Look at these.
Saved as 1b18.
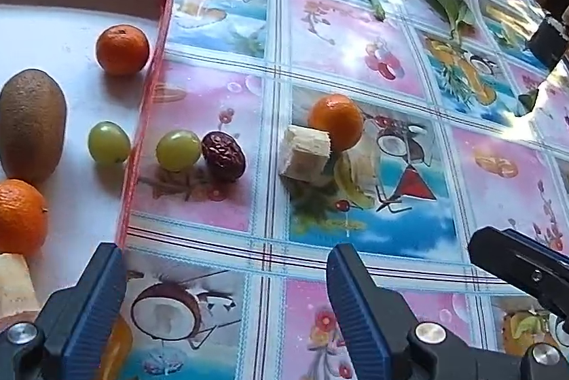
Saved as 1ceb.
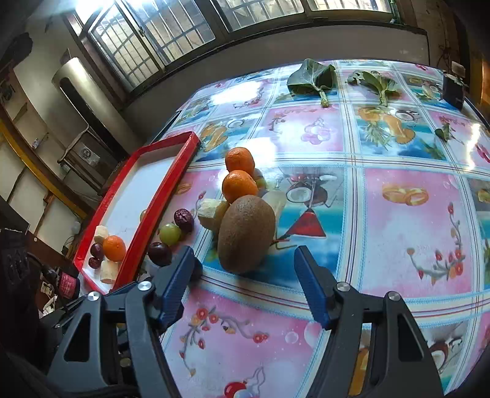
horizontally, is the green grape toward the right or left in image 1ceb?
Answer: left
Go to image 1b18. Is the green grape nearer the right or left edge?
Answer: left
